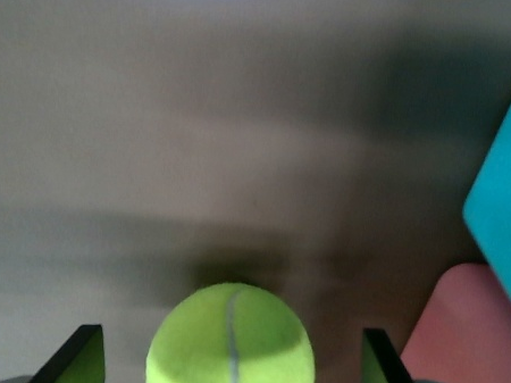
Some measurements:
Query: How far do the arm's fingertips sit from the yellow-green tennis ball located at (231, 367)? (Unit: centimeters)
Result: 2.4 centimeters
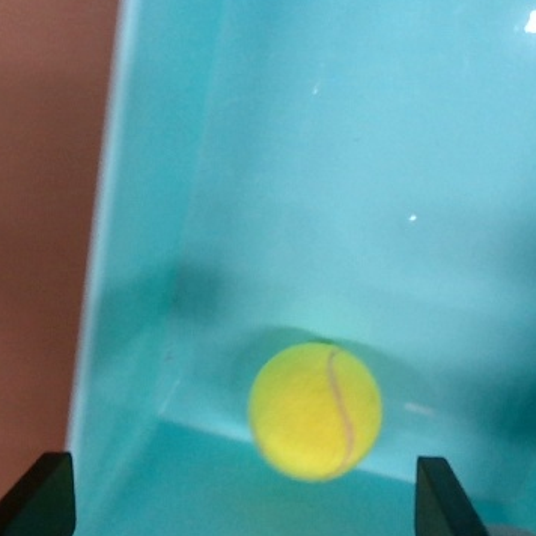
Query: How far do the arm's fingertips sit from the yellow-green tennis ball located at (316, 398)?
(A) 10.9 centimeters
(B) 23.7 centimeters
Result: (A)
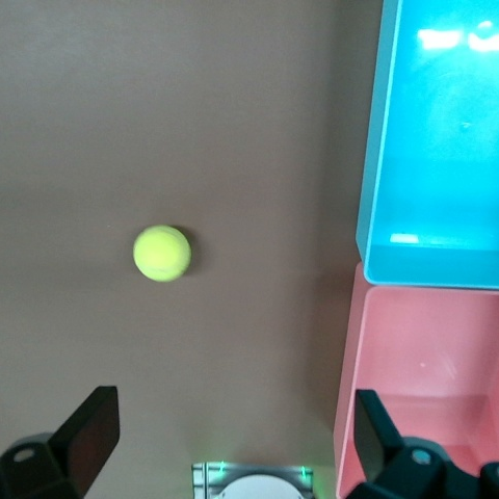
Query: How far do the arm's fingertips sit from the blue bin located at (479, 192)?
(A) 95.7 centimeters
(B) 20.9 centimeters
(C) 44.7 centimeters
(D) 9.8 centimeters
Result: (C)
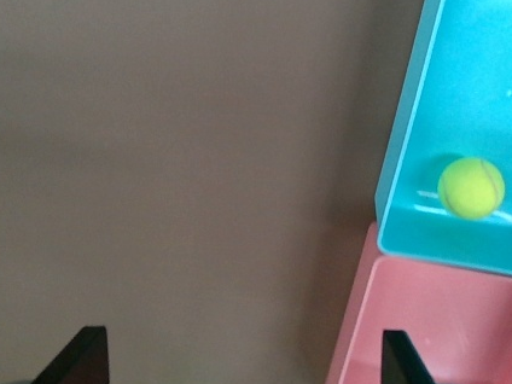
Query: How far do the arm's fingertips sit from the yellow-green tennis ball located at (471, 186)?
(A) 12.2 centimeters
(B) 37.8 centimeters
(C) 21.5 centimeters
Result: (B)
